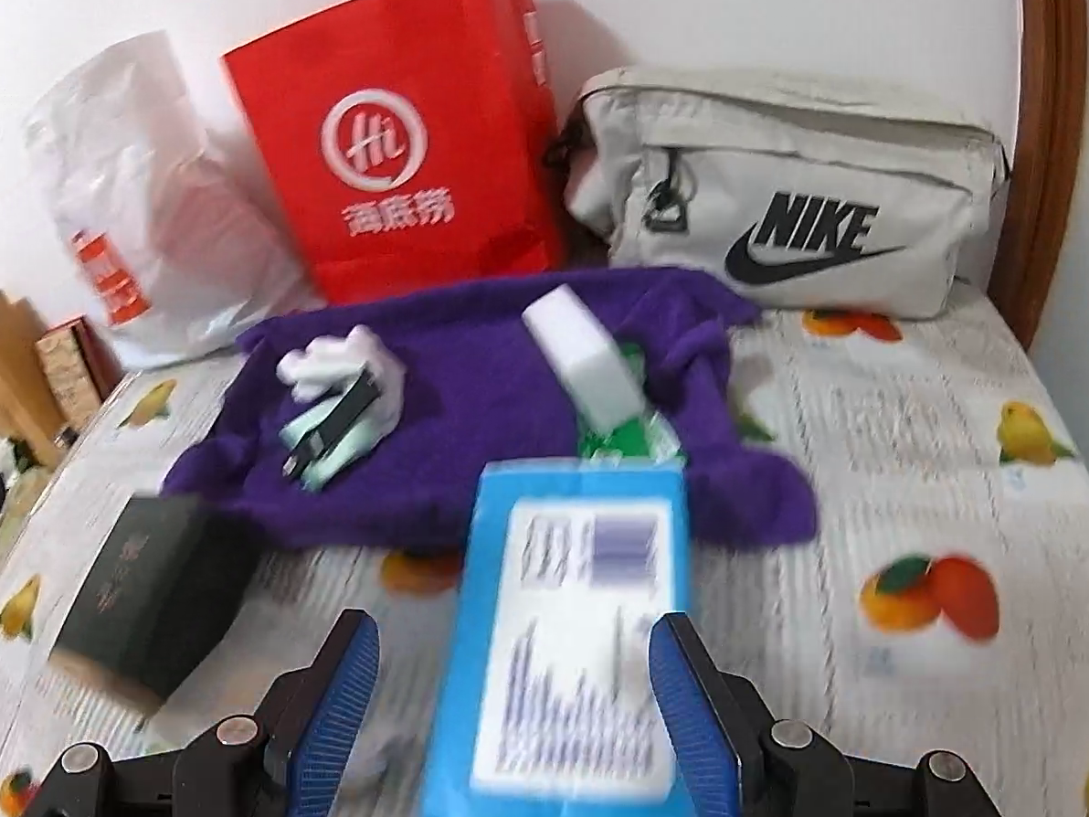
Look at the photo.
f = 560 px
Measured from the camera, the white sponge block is 26.8 cm away.
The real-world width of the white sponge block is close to 3.3 cm.
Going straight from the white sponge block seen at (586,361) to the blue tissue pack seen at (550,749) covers 17.8 cm.
